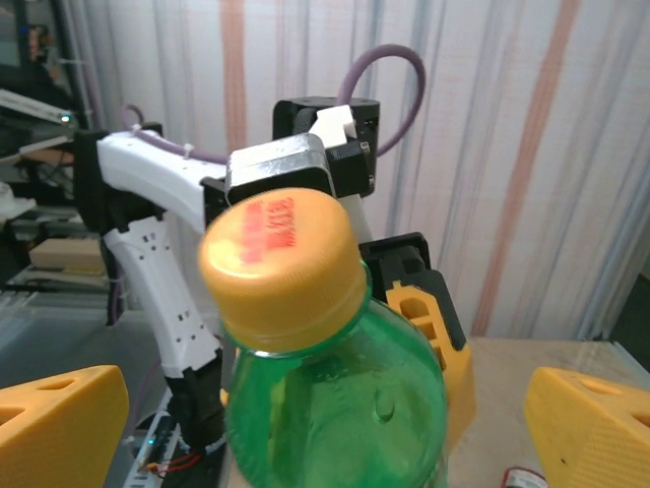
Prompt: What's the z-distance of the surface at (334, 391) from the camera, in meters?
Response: 0.088

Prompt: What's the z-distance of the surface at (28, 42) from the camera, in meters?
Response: 0.485

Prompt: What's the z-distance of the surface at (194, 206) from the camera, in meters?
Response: 0.339

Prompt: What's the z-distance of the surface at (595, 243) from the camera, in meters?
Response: 0.791

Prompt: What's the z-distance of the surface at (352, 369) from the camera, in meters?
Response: 0.089

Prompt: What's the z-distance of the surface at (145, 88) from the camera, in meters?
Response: 0.674

